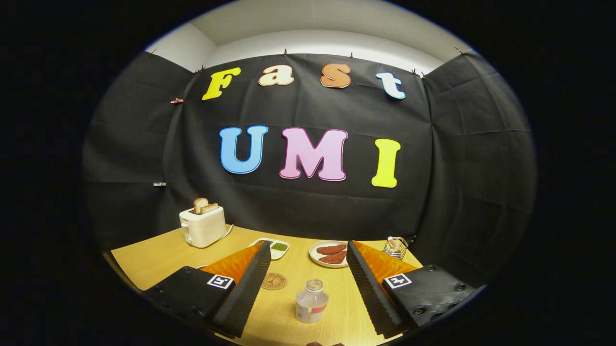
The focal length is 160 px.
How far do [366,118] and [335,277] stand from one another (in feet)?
2.850

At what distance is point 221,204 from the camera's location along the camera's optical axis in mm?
831

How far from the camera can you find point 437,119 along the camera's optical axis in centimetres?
70.7

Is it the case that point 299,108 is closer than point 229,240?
No

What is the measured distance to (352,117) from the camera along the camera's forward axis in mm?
787

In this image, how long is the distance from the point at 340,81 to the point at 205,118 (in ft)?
3.064

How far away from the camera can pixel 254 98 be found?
0.805m

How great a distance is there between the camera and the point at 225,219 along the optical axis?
83.3cm

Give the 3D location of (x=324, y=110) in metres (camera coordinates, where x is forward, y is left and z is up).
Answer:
(0.792, -0.068, 0.437)

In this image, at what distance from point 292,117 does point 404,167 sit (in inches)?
27.49

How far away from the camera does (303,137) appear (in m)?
0.795

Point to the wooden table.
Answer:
(159, 254)

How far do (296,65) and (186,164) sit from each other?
3.563 ft

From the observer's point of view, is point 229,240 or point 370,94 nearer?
point 229,240

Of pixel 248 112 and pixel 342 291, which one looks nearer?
pixel 342 291

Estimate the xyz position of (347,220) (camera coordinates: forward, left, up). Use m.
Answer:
(0.799, -0.189, -0.251)

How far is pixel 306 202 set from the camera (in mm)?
806

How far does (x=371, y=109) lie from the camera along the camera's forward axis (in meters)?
0.782
